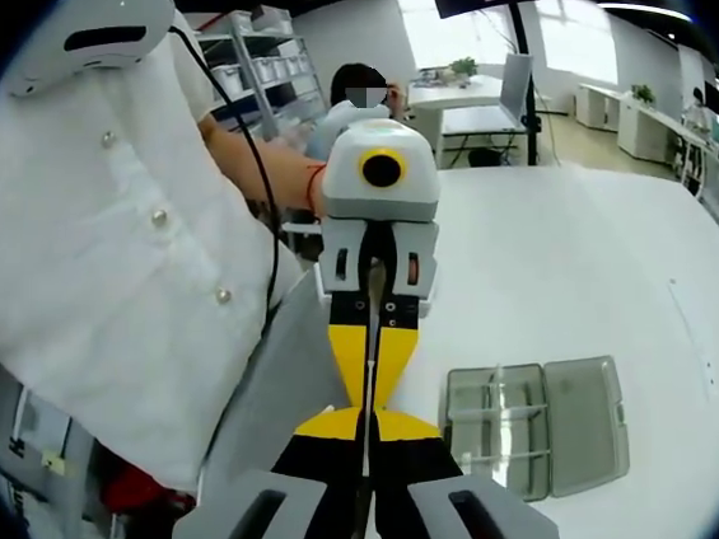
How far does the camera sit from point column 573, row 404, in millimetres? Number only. 207
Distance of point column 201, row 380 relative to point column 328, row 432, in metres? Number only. 0.151
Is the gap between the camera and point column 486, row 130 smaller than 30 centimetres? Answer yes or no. no
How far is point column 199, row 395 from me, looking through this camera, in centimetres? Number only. 17.1
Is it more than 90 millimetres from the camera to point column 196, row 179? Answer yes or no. yes
